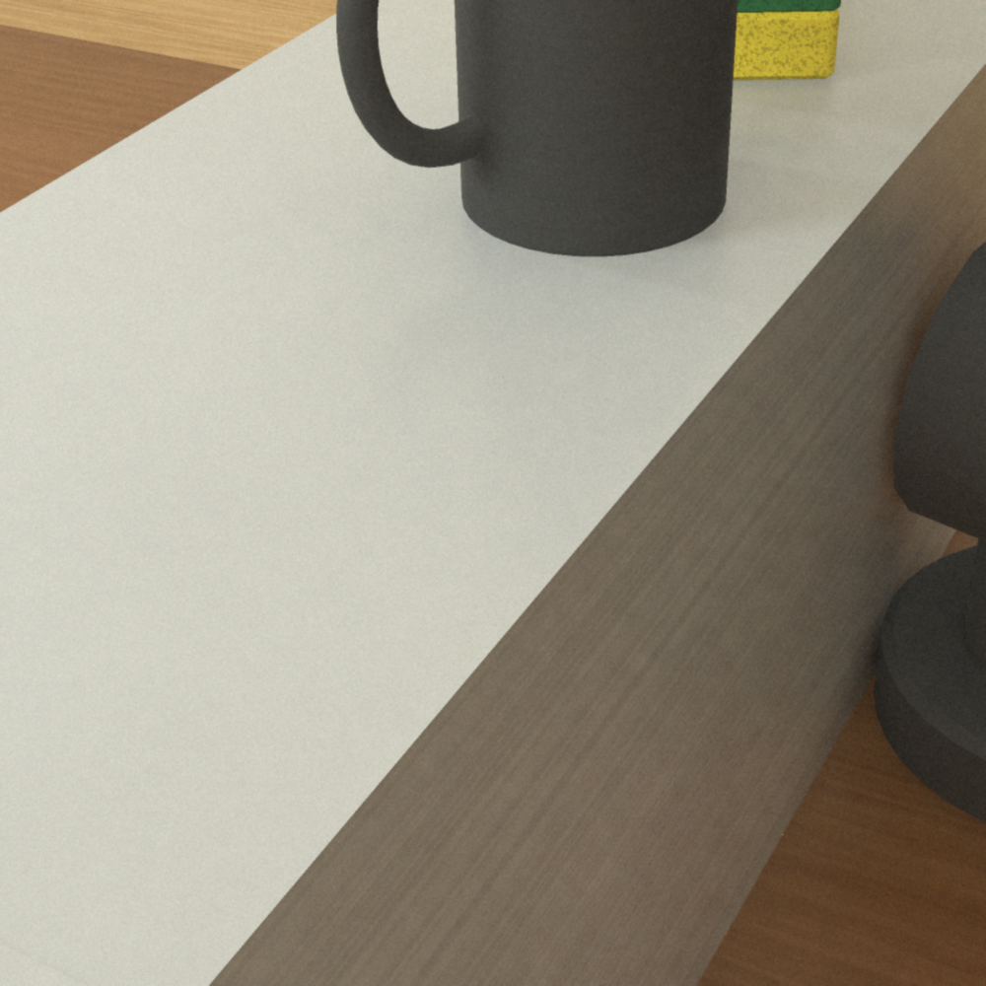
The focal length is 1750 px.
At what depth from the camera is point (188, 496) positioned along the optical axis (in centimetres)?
37.2

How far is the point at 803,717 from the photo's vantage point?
577 millimetres

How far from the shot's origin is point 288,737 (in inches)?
12.28

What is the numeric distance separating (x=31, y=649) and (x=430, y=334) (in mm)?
135

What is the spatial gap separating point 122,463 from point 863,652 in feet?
1.105

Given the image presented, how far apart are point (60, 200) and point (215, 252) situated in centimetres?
5.8

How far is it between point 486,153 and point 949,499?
0.207 metres

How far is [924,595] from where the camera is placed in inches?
25.44

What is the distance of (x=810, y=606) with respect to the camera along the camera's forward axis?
545 mm

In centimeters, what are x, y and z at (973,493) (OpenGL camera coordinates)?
(15.3, 0.0, -55.7)

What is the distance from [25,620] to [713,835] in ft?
0.808

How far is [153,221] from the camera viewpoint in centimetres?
47.7

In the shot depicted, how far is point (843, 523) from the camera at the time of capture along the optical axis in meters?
0.553

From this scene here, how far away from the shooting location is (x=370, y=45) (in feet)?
1.378

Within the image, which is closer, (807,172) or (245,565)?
(245,565)

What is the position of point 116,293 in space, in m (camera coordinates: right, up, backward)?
(-0.095, 0.051, -0.445)

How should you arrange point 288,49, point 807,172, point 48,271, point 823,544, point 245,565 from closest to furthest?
point 245,565, point 48,271, point 807,172, point 823,544, point 288,49

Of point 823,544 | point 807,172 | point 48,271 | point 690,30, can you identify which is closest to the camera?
point 690,30

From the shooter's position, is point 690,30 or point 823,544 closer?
point 690,30

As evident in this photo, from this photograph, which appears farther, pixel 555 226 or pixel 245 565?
pixel 555 226

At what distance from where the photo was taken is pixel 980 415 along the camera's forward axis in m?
0.542

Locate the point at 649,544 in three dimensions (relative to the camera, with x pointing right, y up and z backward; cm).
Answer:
(3.5, -1.2, -39.3)

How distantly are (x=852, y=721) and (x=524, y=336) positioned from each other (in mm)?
280
